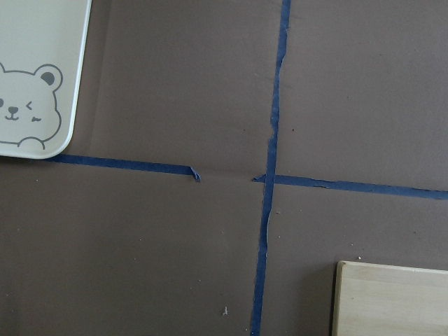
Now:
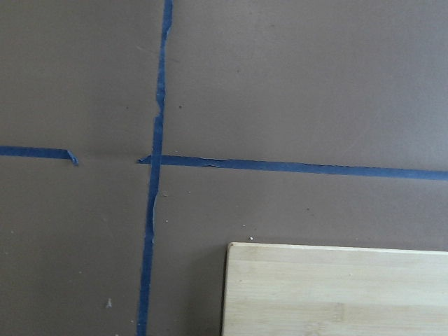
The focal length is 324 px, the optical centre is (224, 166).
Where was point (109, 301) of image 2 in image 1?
[225, 309]
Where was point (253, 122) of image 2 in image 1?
[362, 146]
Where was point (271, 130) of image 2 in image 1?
[380, 154]
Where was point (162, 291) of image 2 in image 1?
[274, 303]
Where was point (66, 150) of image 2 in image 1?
[189, 167]
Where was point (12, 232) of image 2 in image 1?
[140, 239]
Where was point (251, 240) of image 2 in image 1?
[359, 259]
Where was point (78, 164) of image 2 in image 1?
[199, 180]
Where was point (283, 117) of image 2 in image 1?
[391, 142]
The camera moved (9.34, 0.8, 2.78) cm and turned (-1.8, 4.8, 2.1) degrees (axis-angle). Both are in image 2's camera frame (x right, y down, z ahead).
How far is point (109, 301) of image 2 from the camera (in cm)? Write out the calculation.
In image 1: (225, 309)
Lens distortion: small
Corrected for the turn = (225, 309) rotated by (1.8, -4.8, -2.1) degrees = (203, 298)
Disparity in x = 203 - 109 = 94 px
Pixels from centre = 203 - 224 = -21 px
Depth = (focal length · move right - pixels from centre · move ahead) / disparity = (324 · 9.34 - (-21) · 2.78) / 94 = (3026.16 - (-58.38)) / 94 = 3084.54 / 94 = 32.8 cm
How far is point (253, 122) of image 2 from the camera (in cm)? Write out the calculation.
In image 1: (362, 146)
Lens distortion: small
Corrected for the turn = (362, 146) rotated by (1.8, -4.8, -2.1) degrees = (330, 132)
Disparity in x = 330 - 253 = 77 px
Pixels from centre = 330 - 224 = 106 px
Depth = (focal length · move right - pixels from centre · move ahead) / disparity = (324 · 9.34 - 106 · 2.78) / 77 = (3026.16 - 294.68) / 77 = 2731.48 / 77 = 35.5 cm
